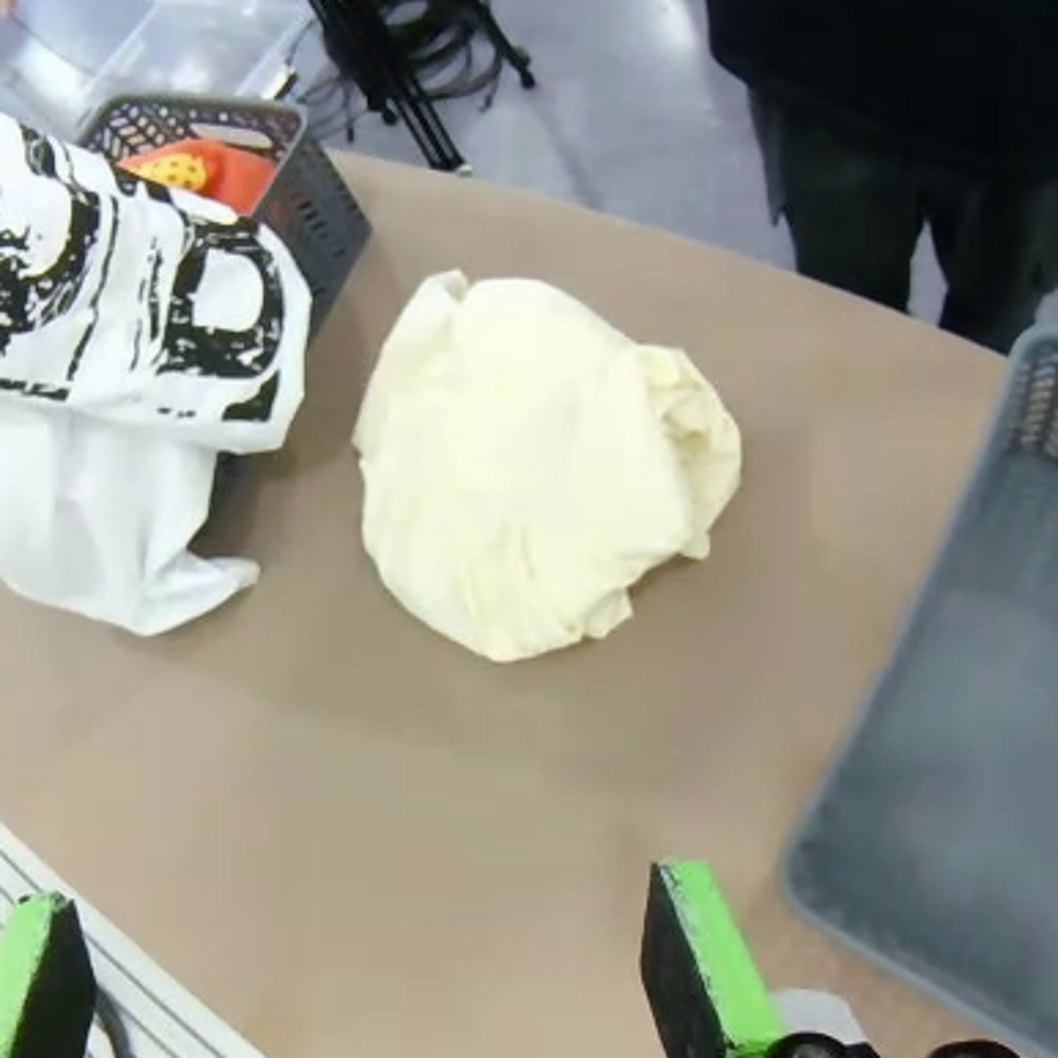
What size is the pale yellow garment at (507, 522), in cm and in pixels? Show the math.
Real size ≈ 20.5 cm
Opposite edges: (449, 637), (608, 328)
Apparent size = √((608 - 449)² + (637 - 328)²) = 348 px
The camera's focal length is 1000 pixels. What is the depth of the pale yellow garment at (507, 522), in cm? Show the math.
Distance = focal length · real size / apparent size = 1000 · 20.5 / 348 = 58.9 cm
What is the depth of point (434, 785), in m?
0.594
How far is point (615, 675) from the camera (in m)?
0.565
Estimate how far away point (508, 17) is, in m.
1.807
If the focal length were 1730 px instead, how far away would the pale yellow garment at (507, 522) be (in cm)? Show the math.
Distance = focal length · real size / apparent size = 1730 · 20.5 / 348 = 101.9 cm
